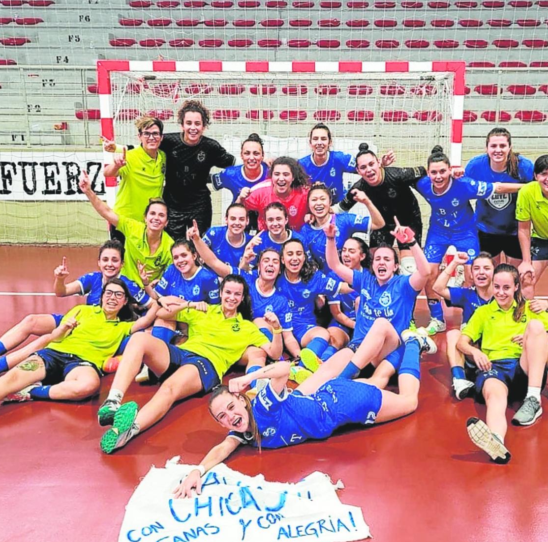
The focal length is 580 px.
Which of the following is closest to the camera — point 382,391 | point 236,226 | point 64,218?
point 382,391

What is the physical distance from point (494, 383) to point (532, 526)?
1.00 m

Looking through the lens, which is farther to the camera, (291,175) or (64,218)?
(64,218)

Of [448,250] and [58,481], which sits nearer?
[58,481]

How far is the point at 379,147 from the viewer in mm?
8410

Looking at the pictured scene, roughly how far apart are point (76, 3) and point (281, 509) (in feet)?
40.2

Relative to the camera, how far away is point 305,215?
15.2 feet

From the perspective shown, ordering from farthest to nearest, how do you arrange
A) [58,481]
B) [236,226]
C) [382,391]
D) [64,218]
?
1. [64,218]
2. [236,226]
3. [382,391]
4. [58,481]

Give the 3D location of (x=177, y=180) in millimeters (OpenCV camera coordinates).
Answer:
(-826, -773, 4948)

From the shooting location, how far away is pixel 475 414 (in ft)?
11.1

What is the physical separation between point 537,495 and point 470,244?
2.37 metres

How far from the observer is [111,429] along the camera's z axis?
2.95 meters

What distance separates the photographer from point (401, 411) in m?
3.32

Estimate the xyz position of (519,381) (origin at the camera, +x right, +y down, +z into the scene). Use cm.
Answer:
(143, 65, 335)

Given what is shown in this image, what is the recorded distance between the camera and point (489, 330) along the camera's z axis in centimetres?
351

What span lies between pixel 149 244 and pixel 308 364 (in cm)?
163

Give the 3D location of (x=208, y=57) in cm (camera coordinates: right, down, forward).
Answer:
(-119, -390, 1057)

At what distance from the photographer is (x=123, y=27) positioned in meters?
11.6

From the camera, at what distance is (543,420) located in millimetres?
3275

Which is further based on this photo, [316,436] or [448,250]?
[448,250]

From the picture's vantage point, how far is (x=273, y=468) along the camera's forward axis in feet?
9.19

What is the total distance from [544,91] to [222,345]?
832 centimetres

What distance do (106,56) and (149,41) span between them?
0.89m
